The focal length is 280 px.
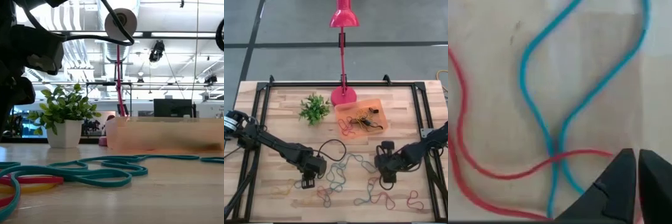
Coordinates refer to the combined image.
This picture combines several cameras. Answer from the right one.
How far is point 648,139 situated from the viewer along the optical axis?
0.425 ft

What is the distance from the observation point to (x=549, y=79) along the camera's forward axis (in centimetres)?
13.2

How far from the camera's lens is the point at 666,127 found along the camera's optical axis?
0.424 ft

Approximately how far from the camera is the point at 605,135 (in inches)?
5.14

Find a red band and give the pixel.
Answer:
(459, 134)

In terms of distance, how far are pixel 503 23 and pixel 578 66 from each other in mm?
38

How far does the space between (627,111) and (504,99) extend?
55mm

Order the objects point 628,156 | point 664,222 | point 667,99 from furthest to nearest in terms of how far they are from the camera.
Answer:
point 667,99 → point 628,156 → point 664,222

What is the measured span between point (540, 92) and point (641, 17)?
0.194ft

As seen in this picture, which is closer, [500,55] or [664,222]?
[664,222]

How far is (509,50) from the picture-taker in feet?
0.435

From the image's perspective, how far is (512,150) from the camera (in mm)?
132

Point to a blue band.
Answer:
(581,73)

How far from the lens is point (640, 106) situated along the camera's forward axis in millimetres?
130

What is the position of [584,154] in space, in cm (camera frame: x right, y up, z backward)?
(1.1, -2.0, -13.1)

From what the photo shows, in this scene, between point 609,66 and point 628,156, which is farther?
point 609,66

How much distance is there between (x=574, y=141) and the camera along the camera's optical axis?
131mm

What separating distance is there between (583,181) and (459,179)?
0.054m

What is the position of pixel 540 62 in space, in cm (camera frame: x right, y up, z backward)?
(-0.8, 2.2, -13.2)
